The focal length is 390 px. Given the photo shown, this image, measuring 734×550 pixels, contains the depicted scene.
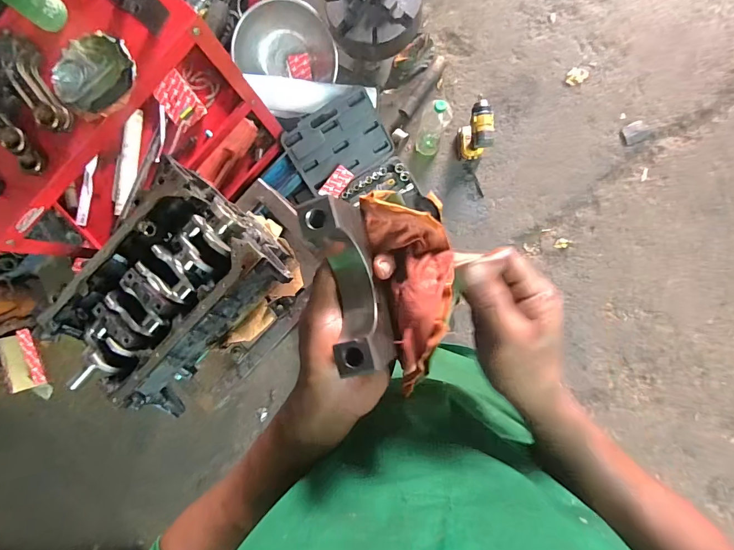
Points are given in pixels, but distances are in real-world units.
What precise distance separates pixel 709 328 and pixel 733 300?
0.14 meters

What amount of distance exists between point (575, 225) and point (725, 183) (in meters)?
0.53

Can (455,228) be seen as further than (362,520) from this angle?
Yes

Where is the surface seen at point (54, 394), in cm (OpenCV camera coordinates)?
(-139.6, 53.6, 166.2)

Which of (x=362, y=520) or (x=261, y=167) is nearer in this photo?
(x=362, y=520)

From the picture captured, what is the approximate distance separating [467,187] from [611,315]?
695 mm

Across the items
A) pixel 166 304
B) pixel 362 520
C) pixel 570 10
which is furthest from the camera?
pixel 570 10

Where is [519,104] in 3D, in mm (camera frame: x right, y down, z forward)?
(546, -608, 1441)

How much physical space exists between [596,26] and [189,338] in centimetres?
171.0

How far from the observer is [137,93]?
2.567 feet

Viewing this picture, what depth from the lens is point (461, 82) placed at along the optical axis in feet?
4.84

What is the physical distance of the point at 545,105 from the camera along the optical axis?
56.01 inches

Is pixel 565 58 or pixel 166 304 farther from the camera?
pixel 565 58

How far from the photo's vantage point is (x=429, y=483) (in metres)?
0.27

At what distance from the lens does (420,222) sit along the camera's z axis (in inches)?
11.51

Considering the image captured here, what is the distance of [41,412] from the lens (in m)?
1.73

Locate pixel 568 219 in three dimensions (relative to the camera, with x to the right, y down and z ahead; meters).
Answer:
(0.721, -0.198, 1.438)

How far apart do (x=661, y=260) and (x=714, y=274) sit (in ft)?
0.56

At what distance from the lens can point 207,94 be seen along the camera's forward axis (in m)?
1.14

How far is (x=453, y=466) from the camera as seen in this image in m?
0.29

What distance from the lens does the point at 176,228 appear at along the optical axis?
2.976 ft

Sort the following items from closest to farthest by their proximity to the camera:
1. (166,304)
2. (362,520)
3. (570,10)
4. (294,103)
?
(362,520)
(166,304)
(294,103)
(570,10)

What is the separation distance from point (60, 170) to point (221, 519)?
0.85 metres
